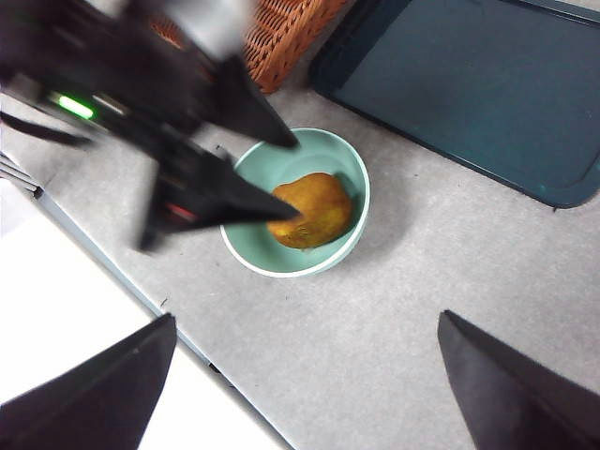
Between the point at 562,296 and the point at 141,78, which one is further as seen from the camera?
the point at 562,296

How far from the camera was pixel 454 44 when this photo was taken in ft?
1.236

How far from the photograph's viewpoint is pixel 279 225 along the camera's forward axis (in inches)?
12.73

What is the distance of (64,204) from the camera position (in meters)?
0.462

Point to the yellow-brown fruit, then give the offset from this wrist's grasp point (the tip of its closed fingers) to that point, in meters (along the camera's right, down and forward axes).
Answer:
[313, 207], offset (0.004, -0.042, 0.195)

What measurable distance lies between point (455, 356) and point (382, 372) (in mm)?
215

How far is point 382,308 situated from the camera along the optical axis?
1.062 feet

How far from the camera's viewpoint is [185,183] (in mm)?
218

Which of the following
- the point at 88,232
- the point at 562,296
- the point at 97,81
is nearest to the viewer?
the point at 97,81

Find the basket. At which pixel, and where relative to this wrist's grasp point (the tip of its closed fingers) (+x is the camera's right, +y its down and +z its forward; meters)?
(281, 28), offset (-0.023, -0.197, 0.240)

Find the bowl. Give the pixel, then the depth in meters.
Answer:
(246, 258), 0.323 meters

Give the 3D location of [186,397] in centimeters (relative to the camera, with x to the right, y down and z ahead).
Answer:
(-9.9, 14.3, 34.8)

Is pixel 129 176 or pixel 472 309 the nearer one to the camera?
pixel 472 309

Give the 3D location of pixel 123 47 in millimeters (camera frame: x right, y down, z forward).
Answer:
(-83, -80, 192)

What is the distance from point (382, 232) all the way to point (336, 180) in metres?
0.057

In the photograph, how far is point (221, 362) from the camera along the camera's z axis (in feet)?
1.146

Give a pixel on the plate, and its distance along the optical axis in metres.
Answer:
(469, 84), 0.359 metres

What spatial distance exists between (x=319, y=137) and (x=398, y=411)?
0.697 ft

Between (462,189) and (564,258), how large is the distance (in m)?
0.086

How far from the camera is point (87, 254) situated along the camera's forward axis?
43.1cm

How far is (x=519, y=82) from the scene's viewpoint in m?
0.346
